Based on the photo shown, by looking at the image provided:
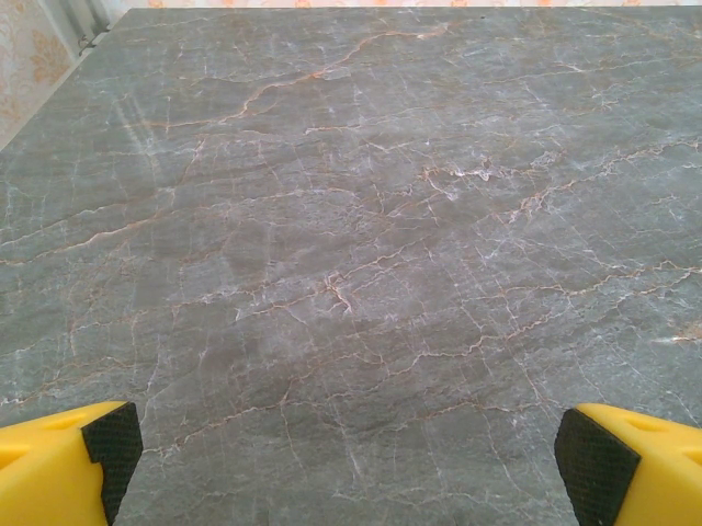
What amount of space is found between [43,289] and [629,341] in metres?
0.26

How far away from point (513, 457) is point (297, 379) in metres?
0.08

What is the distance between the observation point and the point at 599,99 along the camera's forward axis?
27.8 centimetres

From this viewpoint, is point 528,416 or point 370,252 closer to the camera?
point 528,416

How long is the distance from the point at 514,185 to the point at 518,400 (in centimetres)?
12.1

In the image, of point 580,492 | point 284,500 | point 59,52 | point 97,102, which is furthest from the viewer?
point 59,52

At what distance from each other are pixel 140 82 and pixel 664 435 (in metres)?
0.36

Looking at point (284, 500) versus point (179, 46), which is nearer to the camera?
point (284, 500)

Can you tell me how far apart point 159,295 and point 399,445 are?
4.94 inches

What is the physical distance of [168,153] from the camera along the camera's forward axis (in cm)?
26.3

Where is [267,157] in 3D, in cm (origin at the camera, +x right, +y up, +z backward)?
(-4.7, 6.4, -25.7)

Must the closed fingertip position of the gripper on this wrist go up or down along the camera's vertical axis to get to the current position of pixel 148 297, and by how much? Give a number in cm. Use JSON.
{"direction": "up", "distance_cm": 1.9}

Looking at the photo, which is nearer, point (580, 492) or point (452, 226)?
point (580, 492)

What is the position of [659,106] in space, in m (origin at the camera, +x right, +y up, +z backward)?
(0.199, 0.099, -0.270)

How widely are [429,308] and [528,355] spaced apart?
0.144 feet

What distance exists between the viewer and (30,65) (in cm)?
36.1

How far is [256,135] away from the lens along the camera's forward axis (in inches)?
10.64

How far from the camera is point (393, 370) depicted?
0.564 feet

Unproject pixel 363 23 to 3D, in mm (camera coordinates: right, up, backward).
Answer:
(15, 201, -358)

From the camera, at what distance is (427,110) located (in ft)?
0.92

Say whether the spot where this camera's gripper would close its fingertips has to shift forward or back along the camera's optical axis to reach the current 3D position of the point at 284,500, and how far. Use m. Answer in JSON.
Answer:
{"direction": "forward", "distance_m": 0.052}

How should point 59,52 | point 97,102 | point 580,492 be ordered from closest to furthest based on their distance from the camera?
point 580,492 < point 97,102 < point 59,52

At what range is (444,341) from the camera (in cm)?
17.9

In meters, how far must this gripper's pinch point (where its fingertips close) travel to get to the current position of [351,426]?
0.07

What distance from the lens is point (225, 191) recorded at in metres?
0.24

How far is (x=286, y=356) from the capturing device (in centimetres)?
17.8

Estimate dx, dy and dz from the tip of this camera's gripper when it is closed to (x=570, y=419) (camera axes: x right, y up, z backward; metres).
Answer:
(0.046, 0.002, 0.004)
